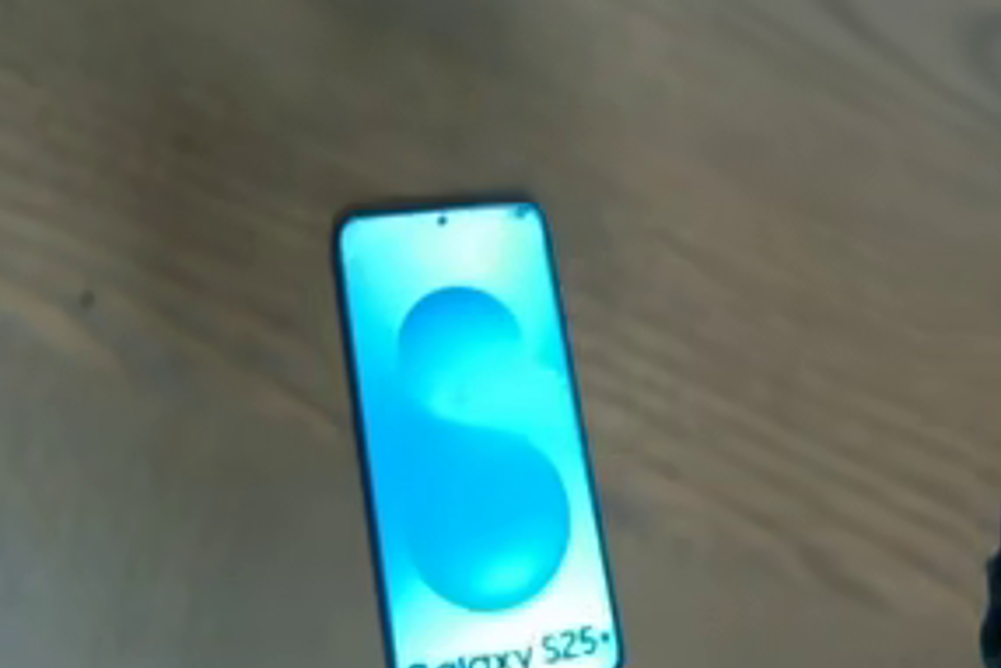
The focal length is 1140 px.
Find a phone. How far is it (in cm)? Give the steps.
Pixel: (467, 659)
Opposite edges: (362, 471), (584, 439)
Size in pixels = sqrt((584 - 362)^2 + (471 - 439)^2) = 224 px
True size ≈ 7.4 cm
Depth = focal length * true size / size in pixels = 1140 * 7.4 / 224 = 37.7 cm
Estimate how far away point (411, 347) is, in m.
0.367
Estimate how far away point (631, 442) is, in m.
0.390
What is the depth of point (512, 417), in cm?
37.1
